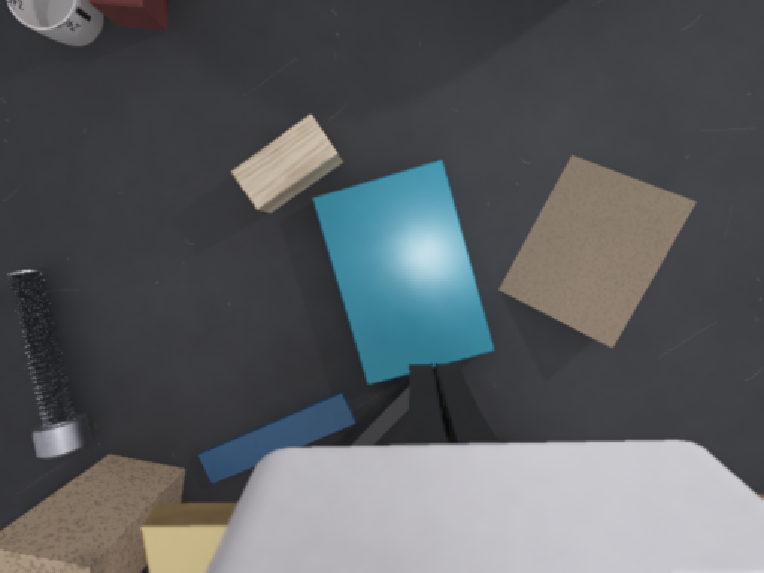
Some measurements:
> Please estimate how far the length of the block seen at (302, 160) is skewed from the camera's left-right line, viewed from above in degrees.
34
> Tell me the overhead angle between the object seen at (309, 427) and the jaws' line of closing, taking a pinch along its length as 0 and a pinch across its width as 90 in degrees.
22
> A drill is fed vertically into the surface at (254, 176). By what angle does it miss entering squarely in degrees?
0
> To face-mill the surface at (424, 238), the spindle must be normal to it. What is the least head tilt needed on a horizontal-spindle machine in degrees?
90
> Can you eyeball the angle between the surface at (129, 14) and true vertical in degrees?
0
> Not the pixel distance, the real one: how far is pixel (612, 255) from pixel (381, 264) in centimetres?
14
